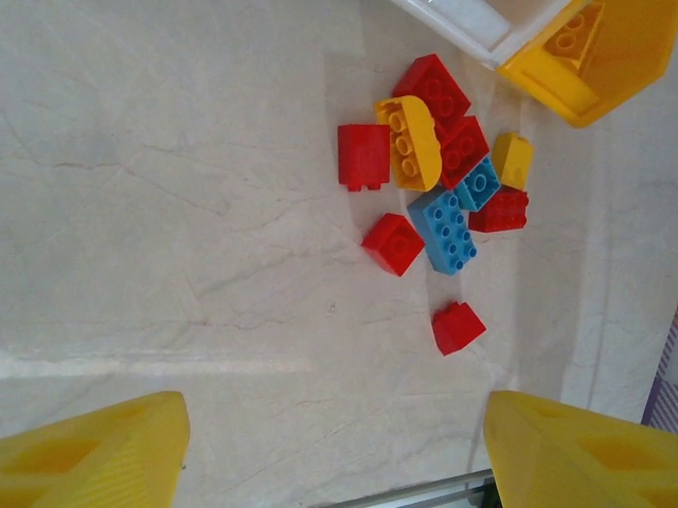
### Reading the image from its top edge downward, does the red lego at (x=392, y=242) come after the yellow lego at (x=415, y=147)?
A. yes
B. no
A. yes

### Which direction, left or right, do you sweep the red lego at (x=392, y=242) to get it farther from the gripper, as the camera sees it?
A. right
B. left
A. right

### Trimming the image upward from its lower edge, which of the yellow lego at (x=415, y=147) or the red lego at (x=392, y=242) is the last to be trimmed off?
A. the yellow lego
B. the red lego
A. the yellow lego

